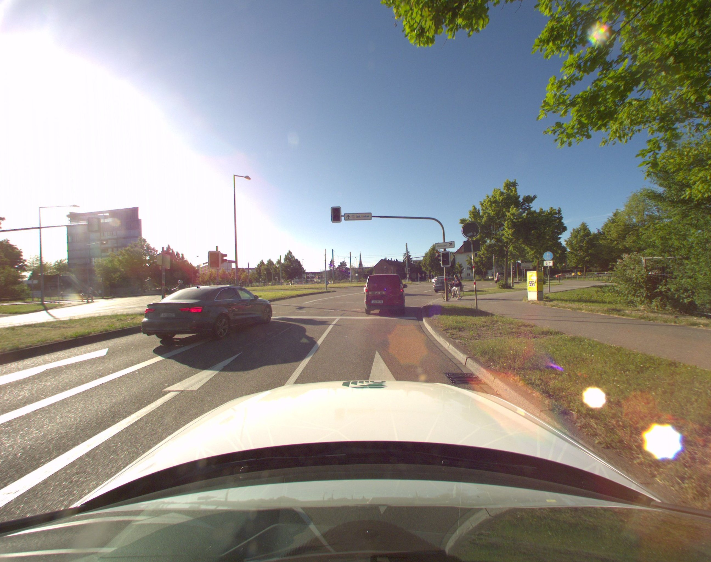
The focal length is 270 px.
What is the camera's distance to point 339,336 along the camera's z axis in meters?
7.20

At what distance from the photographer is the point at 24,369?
4731 millimetres

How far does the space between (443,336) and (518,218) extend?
20.8 meters

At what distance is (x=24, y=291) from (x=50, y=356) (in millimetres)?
74368

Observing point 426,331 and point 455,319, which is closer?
point 426,331

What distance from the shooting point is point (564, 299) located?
1267 cm

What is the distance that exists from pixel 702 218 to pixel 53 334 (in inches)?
689

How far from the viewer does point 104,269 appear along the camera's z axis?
5092 centimetres

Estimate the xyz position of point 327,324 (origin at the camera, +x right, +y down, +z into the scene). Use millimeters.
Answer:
(-1122, 1524, 9193)

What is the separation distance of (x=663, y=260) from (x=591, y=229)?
46610mm

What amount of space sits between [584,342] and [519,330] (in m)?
1.61

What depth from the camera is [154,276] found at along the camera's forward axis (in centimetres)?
6225

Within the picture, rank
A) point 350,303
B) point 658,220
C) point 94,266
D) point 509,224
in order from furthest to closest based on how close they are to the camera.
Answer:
1. point 94,266
2. point 509,224
3. point 350,303
4. point 658,220

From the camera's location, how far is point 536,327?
671cm

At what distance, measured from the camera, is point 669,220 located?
27.8 ft

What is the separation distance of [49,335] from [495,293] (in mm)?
22659

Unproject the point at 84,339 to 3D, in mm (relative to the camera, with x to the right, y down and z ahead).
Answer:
(-7048, 1512, 6798)

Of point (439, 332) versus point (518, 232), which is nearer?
point (439, 332)

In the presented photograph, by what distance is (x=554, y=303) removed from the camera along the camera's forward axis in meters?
11.5

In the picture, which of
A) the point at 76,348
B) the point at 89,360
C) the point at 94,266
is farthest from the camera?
the point at 94,266

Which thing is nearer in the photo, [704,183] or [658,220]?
[704,183]

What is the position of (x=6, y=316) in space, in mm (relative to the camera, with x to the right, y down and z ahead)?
(-23914, 2463, 17974)

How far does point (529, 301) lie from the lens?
13257 mm
